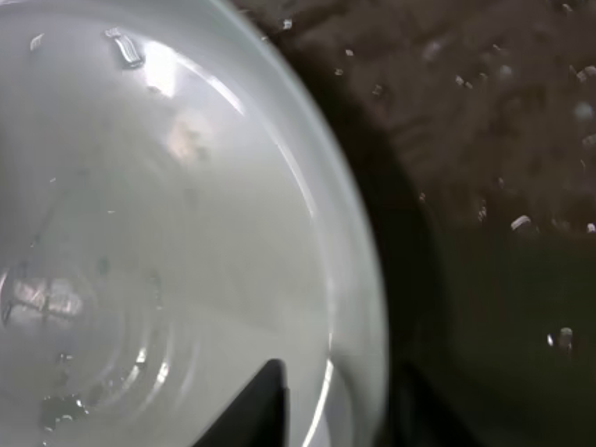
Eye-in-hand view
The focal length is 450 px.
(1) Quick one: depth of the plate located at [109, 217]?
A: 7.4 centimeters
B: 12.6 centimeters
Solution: B
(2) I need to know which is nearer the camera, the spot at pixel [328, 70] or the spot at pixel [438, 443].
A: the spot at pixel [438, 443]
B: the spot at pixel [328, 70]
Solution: A
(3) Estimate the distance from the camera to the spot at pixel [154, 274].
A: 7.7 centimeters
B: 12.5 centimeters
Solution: B
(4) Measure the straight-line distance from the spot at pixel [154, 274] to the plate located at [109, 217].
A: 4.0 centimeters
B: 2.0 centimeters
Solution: B
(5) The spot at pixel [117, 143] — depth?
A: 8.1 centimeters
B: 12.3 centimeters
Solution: B
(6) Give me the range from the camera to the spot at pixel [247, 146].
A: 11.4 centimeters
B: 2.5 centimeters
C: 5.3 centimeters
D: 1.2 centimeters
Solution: A
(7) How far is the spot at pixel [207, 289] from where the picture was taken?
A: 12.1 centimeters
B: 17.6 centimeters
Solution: A
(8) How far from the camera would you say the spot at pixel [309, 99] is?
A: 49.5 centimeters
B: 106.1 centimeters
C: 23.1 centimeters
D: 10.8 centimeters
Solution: D
